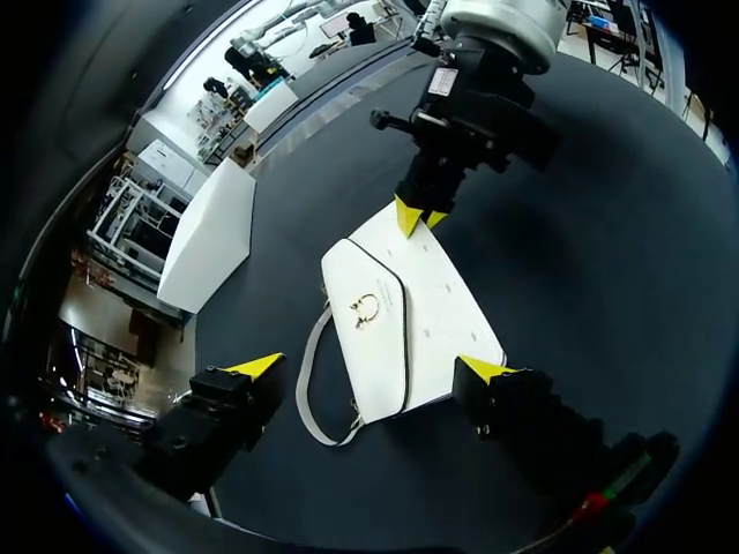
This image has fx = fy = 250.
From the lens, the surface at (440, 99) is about 0.138 metres away.
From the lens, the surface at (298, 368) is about 0.315 metres away.
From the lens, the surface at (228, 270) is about 0.530 metres away.
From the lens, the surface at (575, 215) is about 0.199 metres away.
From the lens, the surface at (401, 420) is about 0.219 metres away.
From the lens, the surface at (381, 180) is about 0.386 metres away.
